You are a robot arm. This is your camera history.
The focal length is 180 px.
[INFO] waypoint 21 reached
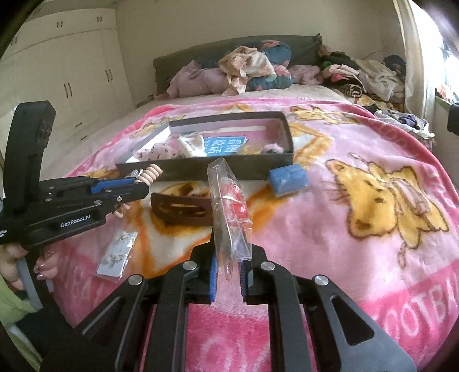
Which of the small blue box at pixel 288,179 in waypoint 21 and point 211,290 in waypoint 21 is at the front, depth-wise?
Point 211,290 in waypoint 21

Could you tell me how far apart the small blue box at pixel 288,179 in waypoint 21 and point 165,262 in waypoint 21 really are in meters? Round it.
0.16 m

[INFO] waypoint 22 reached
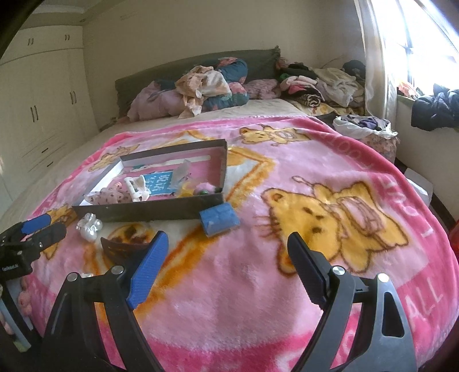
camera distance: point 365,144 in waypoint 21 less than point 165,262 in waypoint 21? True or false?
False

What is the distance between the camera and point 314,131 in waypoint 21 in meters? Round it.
0.35 m

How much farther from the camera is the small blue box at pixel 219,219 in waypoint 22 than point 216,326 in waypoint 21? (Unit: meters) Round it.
0.10 m

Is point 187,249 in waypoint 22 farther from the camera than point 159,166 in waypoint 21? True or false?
False

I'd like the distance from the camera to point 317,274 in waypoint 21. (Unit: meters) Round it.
0.12 m

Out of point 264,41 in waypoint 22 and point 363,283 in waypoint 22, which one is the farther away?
Point 264,41 in waypoint 22

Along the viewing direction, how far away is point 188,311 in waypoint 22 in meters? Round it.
0.14 m

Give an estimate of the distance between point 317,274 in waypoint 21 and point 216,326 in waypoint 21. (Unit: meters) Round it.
0.09 m

